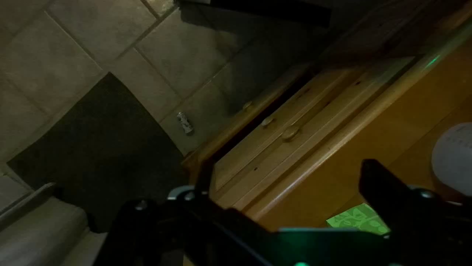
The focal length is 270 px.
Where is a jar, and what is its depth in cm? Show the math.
Pixel: (455, 159)
Edges: (451, 127), (451, 188)
Size in the image = 188 - 127 = 61 px
Real size ~ 9.3 cm
Distance from the camera = focal length * real size / size in the image = 270 * 9.3 / 61 = 41.2 cm
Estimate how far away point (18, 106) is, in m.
1.158
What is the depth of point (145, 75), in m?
1.179
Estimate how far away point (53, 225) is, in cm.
116.7
